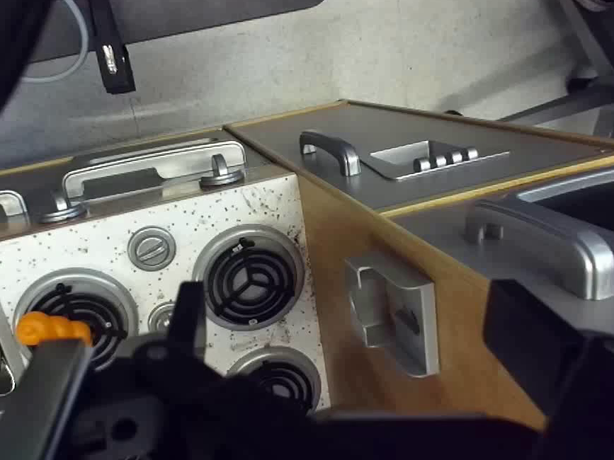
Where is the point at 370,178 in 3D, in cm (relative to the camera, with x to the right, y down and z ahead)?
(6.5, -5.3, 55.1)

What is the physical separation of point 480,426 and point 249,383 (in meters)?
0.042

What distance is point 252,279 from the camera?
0.594 metres

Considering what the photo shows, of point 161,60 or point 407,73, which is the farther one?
point 407,73

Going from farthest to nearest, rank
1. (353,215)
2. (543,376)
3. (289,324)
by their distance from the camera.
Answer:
(289,324) → (353,215) → (543,376)

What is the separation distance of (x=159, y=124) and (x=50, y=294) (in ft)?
2.127

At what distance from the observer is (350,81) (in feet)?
4.095

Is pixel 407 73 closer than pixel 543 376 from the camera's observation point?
No

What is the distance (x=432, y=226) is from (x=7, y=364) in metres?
0.496

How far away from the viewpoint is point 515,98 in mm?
1394

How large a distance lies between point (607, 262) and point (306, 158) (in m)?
0.382

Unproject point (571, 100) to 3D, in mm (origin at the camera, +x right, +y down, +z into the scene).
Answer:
(625, -307, 1305)

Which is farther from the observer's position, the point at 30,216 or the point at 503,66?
the point at 503,66

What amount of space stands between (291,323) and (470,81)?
3.135 ft

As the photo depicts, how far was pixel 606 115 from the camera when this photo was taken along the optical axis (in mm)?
1348

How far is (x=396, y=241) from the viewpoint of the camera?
42.4 centimetres

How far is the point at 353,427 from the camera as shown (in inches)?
3.49

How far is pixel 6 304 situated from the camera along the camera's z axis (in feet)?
1.769

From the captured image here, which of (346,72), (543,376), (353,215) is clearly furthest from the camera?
(346,72)

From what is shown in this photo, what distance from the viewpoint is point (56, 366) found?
0.098 metres

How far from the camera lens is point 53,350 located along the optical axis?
10.1 cm

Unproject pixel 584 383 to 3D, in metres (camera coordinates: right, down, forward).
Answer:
(0.051, 0.028, 0.100)

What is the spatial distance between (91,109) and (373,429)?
1107 mm
